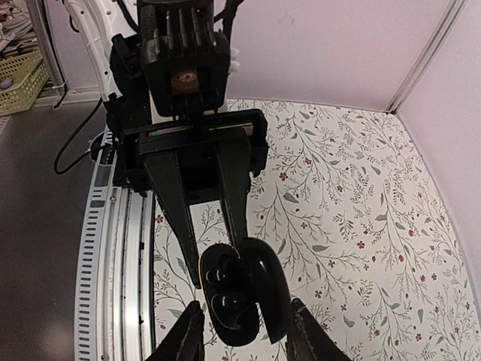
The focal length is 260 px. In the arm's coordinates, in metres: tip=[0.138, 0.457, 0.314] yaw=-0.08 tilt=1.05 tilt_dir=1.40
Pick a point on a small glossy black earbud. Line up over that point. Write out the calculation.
Small glossy black earbud: at (229, 304)
Where the gripper would land: (241, 312)
Gap right in the image ≈ -0.005 m
Gap up in the image ≈ 0.003 m
Image right, in the arm's axes = (cos(yaw), sin(yaw)) = (cos(-0.08), sin(-0.08)) = (0.997, -0.080)
Image up, in the arm's axes = (-sin(yaw), cos(yaw)) = (0.080, 0.997)
Move = gap right × image right + gap up × image up = -0.005 × (0.997, -0.080) + 0.003 × (0.080, 0.997) = (-0.005, 0.003) m
New position = tip + move = (0.138, 0.457) + (-0.005, 0.003) = (0.133, 0.460) m
Distance to move = √((-0.005)² + 0.003²) = 0.006 m
Lined up before the move (within 0.02 m)? 0.006 < 0.02, so yes
